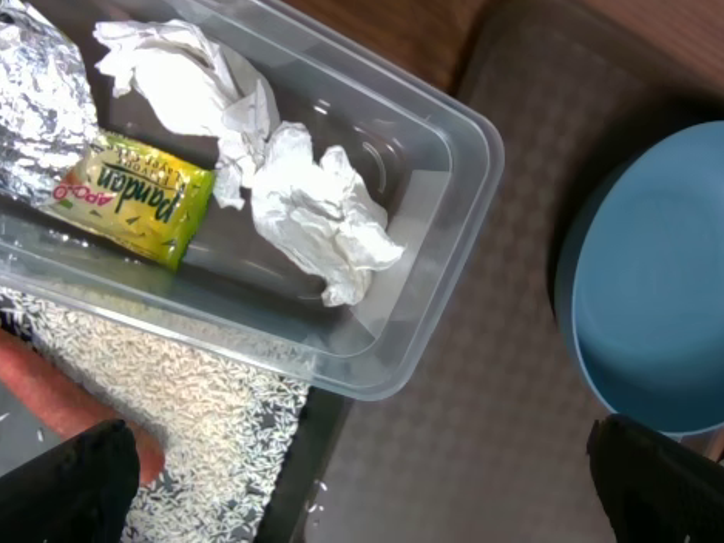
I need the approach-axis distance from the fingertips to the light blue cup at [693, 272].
Around 25.6 centimeters.

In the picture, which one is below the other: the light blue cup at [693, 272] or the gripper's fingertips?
The gripper's fingertips.

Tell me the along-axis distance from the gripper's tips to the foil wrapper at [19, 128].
Around 17.3 centimeters.

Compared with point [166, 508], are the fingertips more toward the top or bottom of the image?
Top.

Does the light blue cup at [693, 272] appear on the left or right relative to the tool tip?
Right.

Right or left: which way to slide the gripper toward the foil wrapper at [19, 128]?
Left.

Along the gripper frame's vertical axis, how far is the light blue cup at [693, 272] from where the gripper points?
9.2 centimeters down.

